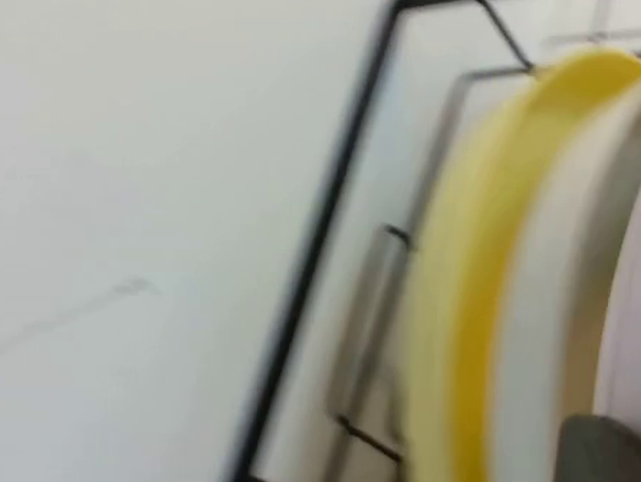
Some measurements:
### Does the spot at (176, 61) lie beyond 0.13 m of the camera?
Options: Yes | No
Yes

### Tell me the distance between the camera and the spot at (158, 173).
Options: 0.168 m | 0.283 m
0.283 m

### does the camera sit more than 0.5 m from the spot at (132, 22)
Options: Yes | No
No

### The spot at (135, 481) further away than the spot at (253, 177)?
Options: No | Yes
No

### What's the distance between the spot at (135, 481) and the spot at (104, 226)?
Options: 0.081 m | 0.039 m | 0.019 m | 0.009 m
0.081 m

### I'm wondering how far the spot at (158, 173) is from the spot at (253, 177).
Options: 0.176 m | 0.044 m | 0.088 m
0.044 m

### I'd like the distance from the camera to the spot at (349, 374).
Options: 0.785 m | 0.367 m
0.367 m

